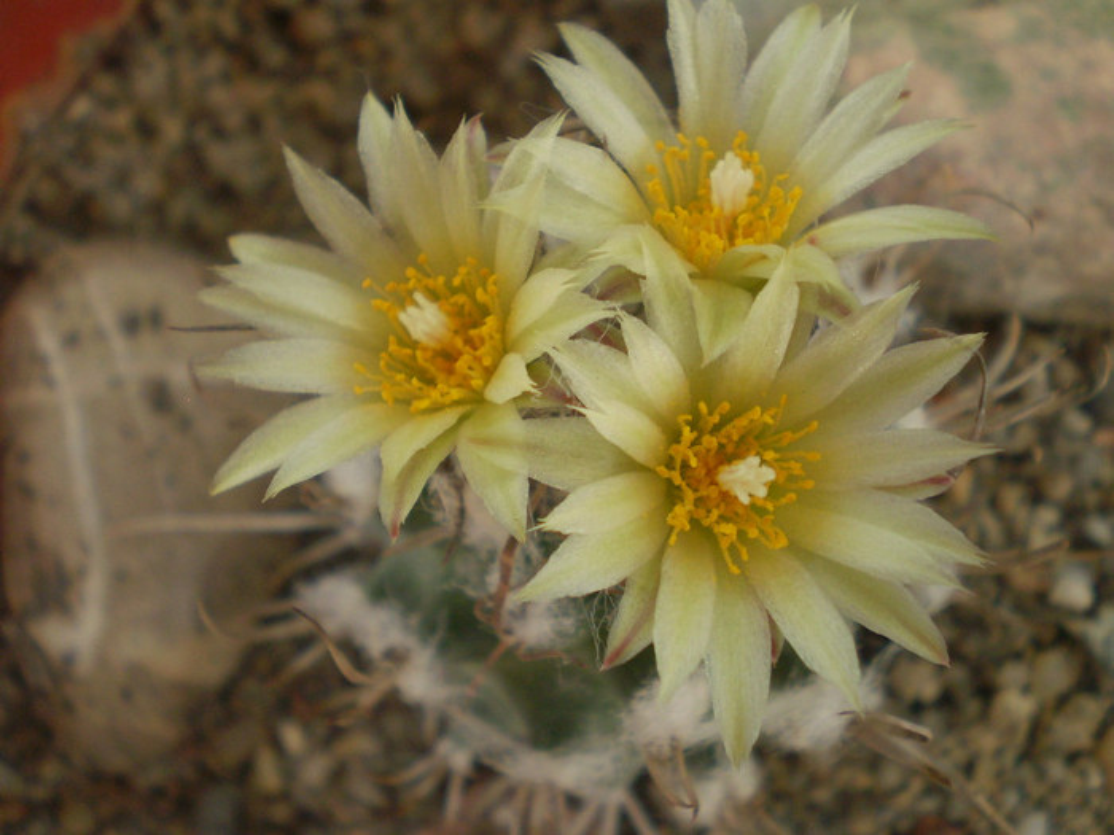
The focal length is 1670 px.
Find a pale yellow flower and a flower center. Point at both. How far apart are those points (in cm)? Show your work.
Pale yellow flower: at (753, 493), depth ≈ 8.7 cm
Flower center: at (736, 476), depth ≈ 8.5 cm
Offset across the image ≈ 0.1 cm
Depth offset = 8.7 - 8.5 = 0.2 cm
Distance = √(offset across the image² + depth offset²) = √(0.1² + 0.2²) = 0.2 cm
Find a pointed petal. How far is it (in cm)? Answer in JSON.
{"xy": [739, 665], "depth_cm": 8.3}
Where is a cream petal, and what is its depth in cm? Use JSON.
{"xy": [890, 457], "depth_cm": 8.5}
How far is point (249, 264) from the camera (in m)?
0.090
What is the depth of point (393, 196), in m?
0.092
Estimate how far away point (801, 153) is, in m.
0.092
